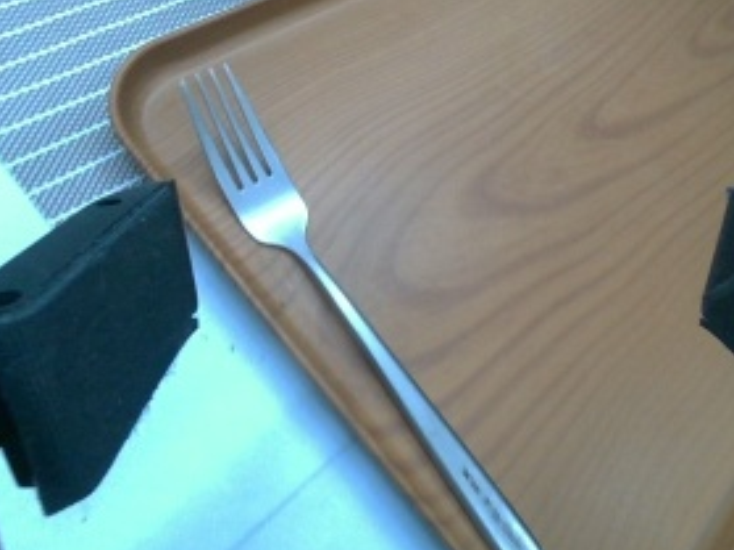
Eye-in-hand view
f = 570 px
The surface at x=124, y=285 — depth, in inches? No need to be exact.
Somewhere near 3 in.
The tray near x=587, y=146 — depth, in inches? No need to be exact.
Somewhere near 10 in.
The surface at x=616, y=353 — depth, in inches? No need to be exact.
Somewhere near 8 in.
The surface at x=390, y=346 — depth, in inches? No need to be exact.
Somewhere near 8 in.
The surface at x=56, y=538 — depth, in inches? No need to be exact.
Somewhere near 6 in.
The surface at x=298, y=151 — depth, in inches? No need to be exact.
Somewhere near 8 in.
